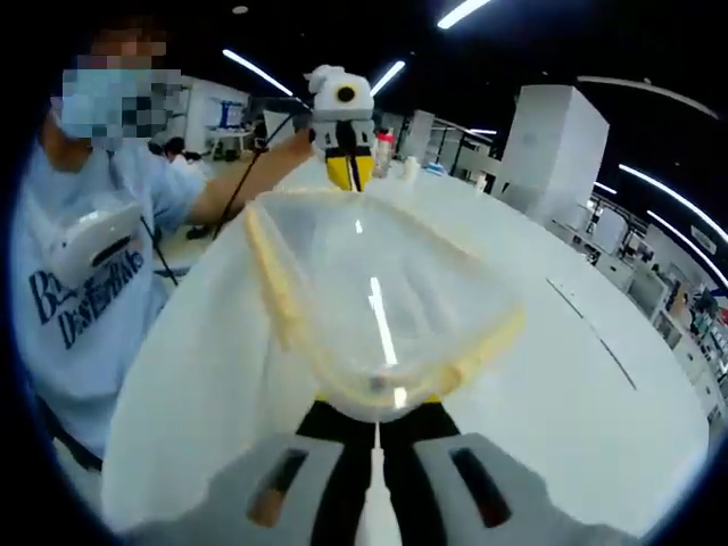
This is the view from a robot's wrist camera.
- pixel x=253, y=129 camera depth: 4035mm
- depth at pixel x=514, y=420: 138mm
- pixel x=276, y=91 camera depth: 4338mm
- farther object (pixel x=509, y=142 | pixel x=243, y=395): Pixel x=509, y=142
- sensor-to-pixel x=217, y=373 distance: 123mm
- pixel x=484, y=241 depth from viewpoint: 478mm
